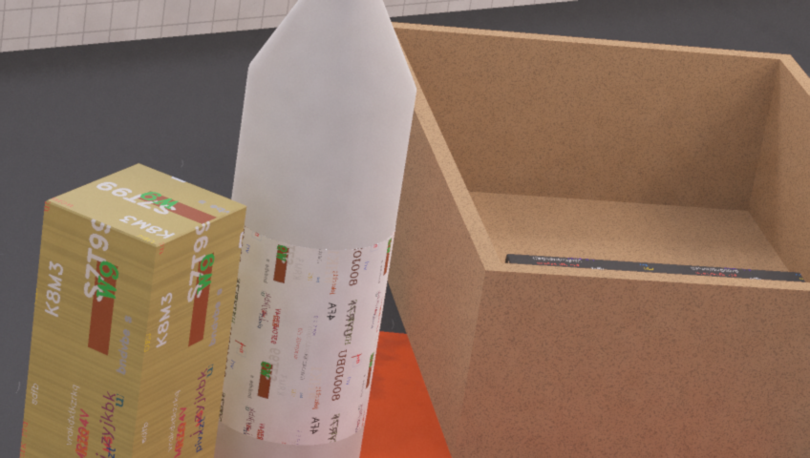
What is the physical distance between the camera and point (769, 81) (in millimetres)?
1887

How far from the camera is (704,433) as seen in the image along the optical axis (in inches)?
60.63

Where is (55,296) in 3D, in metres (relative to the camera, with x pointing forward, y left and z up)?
(1.325, 0.173, -0.033)

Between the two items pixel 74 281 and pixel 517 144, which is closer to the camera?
pixel 74 281

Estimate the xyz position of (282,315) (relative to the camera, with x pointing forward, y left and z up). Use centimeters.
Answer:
(139.6, 6.4, -4.5)

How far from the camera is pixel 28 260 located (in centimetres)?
168.4

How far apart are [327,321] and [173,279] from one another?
0.397 ft

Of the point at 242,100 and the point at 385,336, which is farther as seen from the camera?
the point at 242,100

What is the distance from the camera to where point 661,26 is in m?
2.30

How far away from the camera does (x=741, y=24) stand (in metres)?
2.34

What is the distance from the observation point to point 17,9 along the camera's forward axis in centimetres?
200.6

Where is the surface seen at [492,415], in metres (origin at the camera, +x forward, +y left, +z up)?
(1.512, -0.049, -0.105)

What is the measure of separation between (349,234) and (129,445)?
6.30 inches

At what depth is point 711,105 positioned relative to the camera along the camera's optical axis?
6.192 ft

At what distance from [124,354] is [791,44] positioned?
1.12 meters

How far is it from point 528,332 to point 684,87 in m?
0.43

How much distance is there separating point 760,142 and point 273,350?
60.9cm

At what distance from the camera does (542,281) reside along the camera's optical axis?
1481 millimetres

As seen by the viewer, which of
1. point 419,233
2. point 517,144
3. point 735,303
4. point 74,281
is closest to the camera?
point 74,281

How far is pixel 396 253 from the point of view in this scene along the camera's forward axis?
5.609 feet

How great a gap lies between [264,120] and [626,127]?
0.56 meters

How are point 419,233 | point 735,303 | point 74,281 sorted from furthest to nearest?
point 419,233 → point 735,303 → point 74,281
